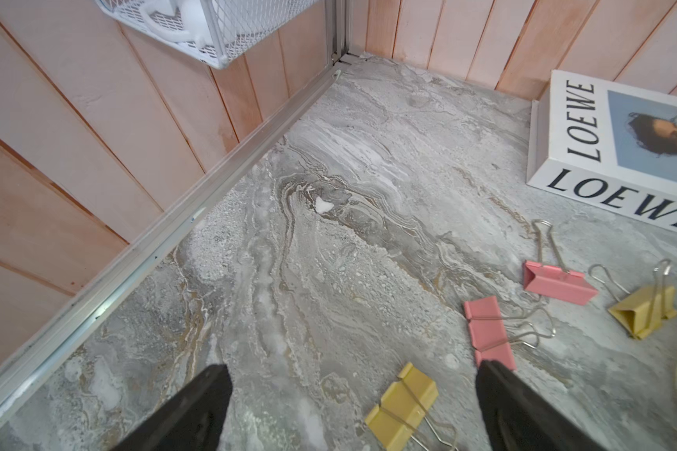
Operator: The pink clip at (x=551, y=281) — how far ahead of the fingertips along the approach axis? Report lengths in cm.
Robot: Approximately 11.7 cm.
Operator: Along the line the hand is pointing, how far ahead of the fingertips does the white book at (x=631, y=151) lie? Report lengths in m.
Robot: 0.214 m.
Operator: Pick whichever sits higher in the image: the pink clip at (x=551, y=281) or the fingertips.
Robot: The pink clip at (x=551, y=281) is higher in the image.
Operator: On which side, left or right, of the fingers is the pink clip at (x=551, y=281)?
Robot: Looks like right.
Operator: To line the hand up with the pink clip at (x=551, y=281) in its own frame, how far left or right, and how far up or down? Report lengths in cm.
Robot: The in-plane displacement from the gripper axis to the pink clip at (x=551, y=281) amounts to 17.0 cm to the right and 5.6 cm down.
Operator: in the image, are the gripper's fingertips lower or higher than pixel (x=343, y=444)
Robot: The gripper's fingertips are higher in the image.
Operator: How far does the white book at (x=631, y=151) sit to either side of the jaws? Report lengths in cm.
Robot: 29.2 cm to the right to line up with the white book at (x=631, y=151).
